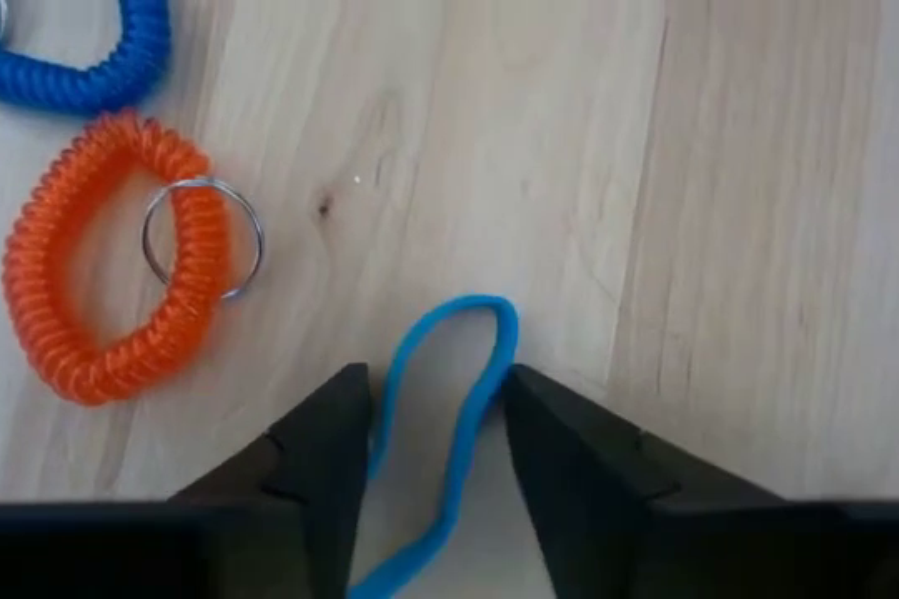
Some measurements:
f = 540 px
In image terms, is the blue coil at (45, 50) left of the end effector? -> yes
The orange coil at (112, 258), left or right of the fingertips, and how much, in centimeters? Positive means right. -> -6
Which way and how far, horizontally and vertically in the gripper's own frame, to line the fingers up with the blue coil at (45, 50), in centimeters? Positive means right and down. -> -7, -6
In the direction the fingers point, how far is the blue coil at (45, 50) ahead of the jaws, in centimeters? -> 1
